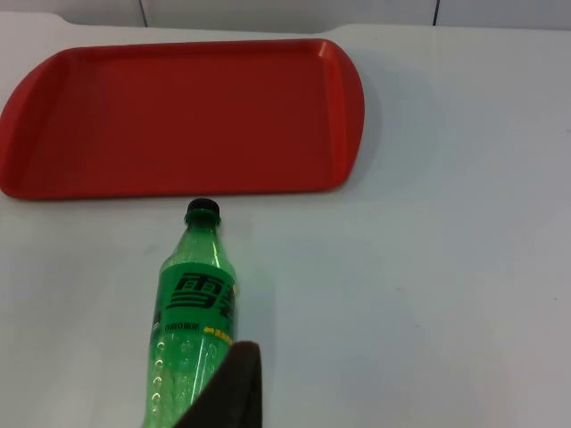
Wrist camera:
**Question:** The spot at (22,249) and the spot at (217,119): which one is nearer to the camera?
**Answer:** The spot at (22,249)

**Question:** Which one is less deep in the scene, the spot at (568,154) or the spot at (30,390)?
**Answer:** The spot at (30,390)

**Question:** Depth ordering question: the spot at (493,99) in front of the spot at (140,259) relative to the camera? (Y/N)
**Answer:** N

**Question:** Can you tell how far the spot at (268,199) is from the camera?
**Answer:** 53.2 cm

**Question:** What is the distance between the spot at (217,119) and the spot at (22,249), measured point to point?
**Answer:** 24.3 cm

